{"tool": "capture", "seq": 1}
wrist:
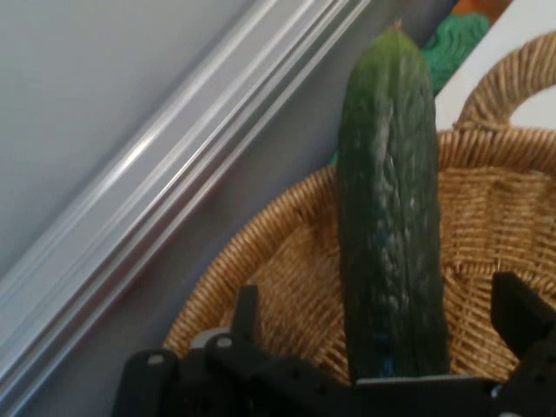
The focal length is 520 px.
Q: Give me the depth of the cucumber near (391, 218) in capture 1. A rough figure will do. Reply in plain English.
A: It's about 182 millimeters away.
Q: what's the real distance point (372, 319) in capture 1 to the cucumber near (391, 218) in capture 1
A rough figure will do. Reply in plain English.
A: Looks like 36 millimeters.
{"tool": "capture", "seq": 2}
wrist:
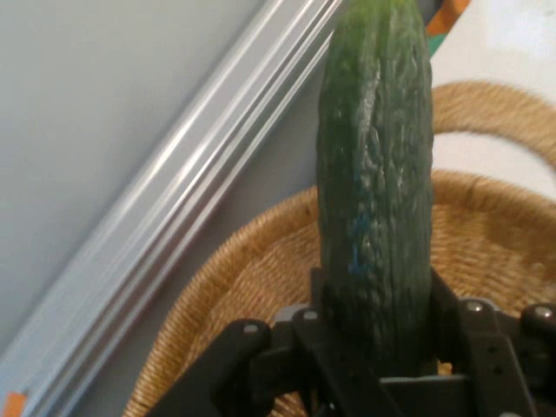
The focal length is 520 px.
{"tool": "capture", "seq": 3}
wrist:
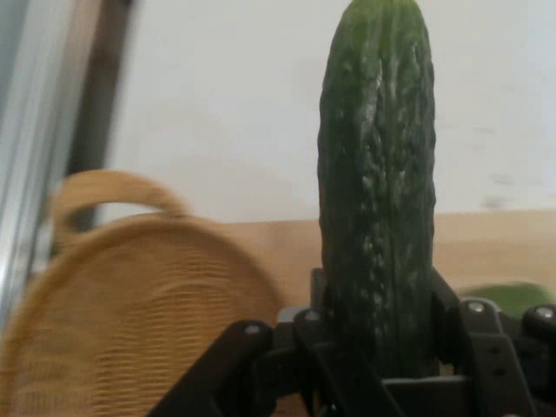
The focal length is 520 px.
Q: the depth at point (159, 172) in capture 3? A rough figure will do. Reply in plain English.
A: It's 496 millimeters away.
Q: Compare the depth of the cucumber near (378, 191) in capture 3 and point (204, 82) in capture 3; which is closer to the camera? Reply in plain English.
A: The cucumber near (378, 191) in capture 3, I think.
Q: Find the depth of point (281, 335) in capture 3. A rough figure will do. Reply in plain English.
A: 139 millimeters.
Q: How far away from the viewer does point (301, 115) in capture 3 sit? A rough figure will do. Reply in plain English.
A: 466 millimeters, roughly.
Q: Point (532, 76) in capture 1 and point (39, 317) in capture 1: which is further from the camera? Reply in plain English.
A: That's point (39, 317) in capture 1.
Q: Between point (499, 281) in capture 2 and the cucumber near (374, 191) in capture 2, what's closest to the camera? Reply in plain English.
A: The cucumber near (374, 191) in capture 2.
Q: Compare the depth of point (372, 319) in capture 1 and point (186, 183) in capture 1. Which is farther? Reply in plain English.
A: Point (186, 183) in capture 1 is farther.
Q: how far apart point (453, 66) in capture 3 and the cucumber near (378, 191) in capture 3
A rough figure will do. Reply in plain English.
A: I get 350 millimeters.
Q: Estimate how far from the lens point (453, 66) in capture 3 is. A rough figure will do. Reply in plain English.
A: Its depth is about 444 millimeters.
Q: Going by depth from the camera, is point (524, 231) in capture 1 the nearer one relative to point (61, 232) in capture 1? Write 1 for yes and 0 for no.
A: 1
